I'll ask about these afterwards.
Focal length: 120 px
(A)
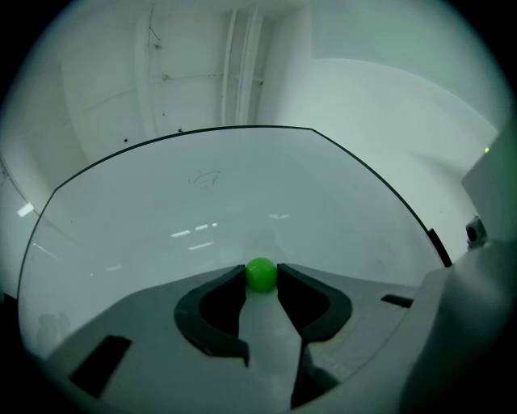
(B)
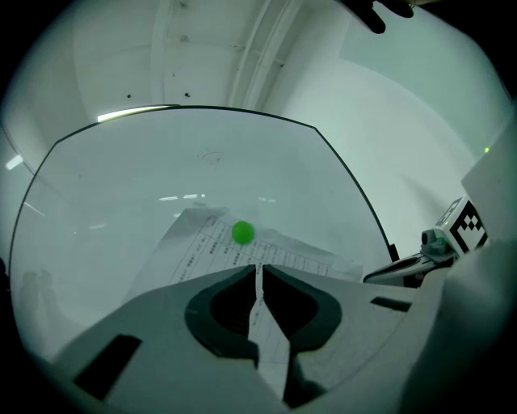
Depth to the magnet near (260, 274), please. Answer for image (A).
10.0 cm, roughly.
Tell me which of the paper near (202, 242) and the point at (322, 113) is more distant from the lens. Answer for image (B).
The point at (322, 113) is further away.
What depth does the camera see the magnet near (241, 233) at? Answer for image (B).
I'd estimate 16.2 cm.
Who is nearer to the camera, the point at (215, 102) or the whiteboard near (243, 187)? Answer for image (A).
It's the whiteboard near (243, 187).
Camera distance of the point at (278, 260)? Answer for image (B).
Looks like 16.3 cm.
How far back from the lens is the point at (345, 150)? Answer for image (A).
The point at (345, 150) sits about 35.7 cm away.
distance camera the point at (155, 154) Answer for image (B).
The depth is 18.7 cm.
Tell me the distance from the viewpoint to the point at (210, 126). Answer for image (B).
Looks like 27.0 cm.
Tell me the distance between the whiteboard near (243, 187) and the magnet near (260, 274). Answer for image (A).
About 12.1 cm apart.
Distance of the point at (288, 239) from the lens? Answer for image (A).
Its depth is about 13.1 cm.
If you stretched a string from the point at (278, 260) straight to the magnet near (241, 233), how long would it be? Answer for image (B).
They're about 6.4 cm apart.
